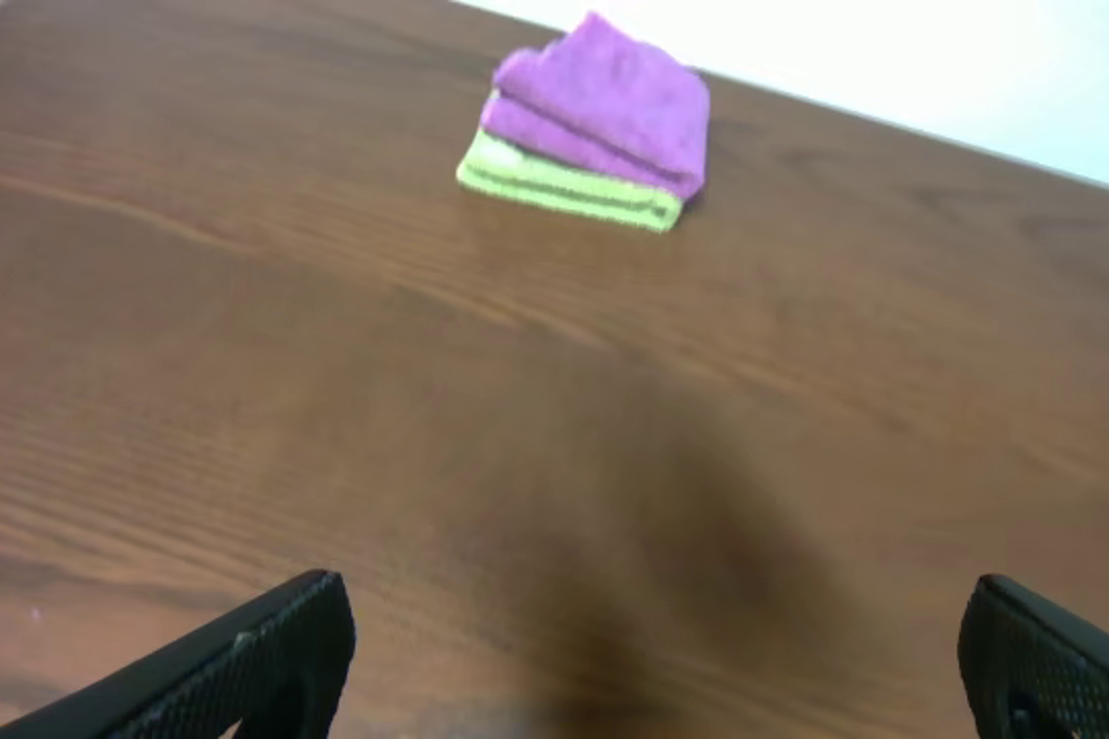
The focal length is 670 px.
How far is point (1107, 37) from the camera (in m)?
0.55
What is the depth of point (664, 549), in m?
0.33
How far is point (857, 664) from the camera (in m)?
0.31
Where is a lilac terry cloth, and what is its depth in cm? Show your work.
Location: (600, 103)
Edges: (503, 62), (706, 130)
Apparent size = √((706 - 503)² + (130 - 62)²) = 214 px
True size ≈ 14.4 cm
Depth = focal length · true size / apparent size = 670 · 14.4 / 214 = 45.1 cm
